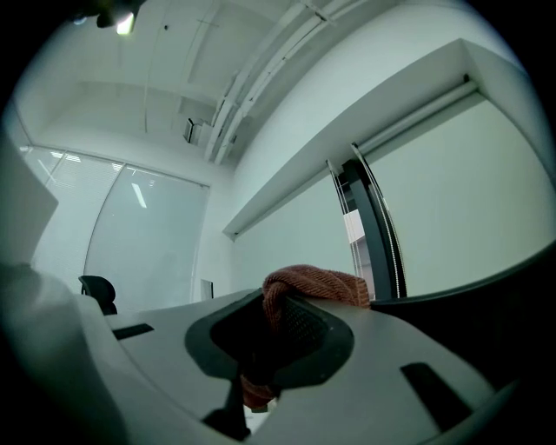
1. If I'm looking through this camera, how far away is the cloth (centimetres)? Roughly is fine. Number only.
9
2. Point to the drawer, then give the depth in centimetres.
not in this picture
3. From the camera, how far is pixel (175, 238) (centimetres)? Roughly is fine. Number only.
117
